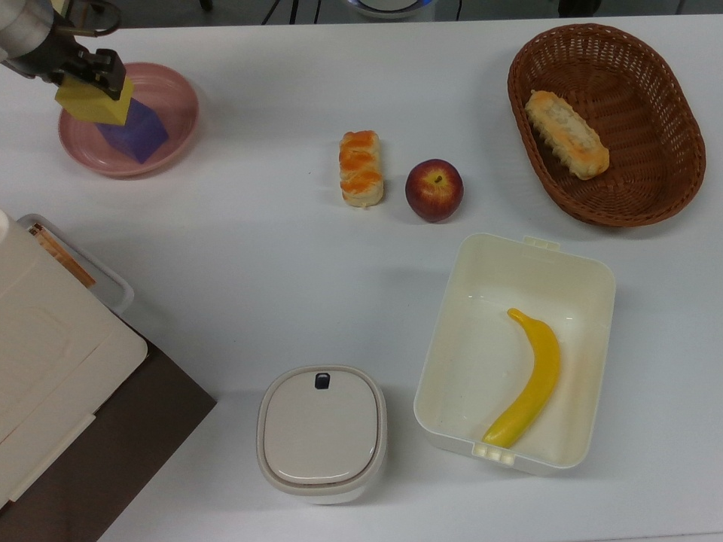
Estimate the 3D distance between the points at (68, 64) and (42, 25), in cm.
9.4
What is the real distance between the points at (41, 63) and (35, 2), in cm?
7.9
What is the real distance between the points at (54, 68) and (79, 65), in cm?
3.3
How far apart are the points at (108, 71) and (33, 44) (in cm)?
9.7
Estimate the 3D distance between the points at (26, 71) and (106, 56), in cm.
8.2
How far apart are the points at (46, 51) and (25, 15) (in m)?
0.065
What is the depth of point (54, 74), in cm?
81.9
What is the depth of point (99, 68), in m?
0.770
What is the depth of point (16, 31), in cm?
64.3
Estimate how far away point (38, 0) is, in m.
0.655
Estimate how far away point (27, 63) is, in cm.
70.1
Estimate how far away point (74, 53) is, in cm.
73.7
